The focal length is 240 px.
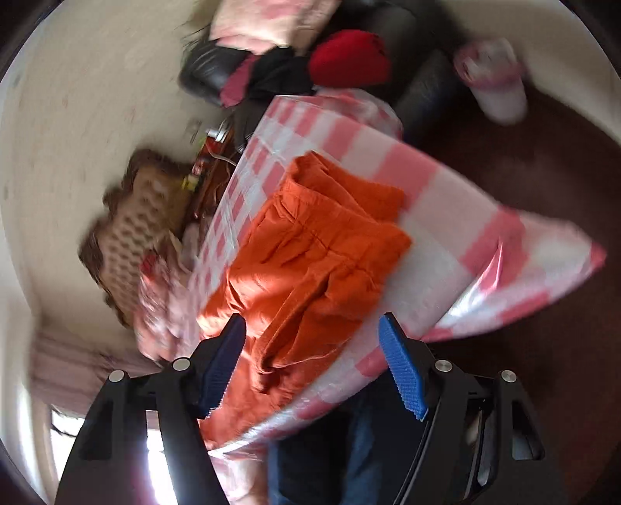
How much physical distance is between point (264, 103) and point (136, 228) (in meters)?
1.520

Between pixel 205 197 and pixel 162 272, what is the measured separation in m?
0.579

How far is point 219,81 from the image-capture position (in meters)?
0.896

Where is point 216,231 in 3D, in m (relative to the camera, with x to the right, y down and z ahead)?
(-0.255, -0.070, 0.607)

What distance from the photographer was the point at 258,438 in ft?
0.916

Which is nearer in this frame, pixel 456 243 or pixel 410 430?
pixel 456 243

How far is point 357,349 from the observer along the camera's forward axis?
0.182 m

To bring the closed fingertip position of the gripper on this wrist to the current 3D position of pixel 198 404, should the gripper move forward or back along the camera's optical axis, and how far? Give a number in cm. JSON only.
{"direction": "back", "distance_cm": 7.0}

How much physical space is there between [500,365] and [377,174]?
27.27 inches

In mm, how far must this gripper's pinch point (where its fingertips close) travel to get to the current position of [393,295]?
70

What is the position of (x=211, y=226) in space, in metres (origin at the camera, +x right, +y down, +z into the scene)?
(-0.307, -0.096, 0.683)

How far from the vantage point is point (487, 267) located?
0.397 feet

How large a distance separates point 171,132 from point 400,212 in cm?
167.6

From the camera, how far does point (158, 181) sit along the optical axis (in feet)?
4.472

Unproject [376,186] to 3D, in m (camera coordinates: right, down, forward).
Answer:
(0.052, -0.058, 0.184)

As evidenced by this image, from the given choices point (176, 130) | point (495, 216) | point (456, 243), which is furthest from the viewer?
point (176, 130)

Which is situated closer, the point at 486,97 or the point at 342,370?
the point at 342,370

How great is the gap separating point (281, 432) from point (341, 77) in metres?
0.754

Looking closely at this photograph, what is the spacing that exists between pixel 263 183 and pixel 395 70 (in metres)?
0.561

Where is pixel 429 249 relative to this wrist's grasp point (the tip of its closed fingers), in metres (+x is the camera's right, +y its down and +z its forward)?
(0.079, -0.042, 0.021)

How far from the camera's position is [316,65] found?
47.7cm

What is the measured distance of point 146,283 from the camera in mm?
1232

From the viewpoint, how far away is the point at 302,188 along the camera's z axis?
218mm

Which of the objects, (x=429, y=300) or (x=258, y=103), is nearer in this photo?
(x=429, y=300)

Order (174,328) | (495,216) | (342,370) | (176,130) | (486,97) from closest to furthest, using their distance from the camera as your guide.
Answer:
(495,216)
(342,370)
(486,97)
(176,130)
(174,328)

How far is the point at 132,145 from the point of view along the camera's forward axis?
116.9 cm

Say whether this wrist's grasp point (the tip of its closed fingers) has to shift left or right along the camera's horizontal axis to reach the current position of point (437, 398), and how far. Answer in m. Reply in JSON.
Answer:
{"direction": "right", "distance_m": 0.040}
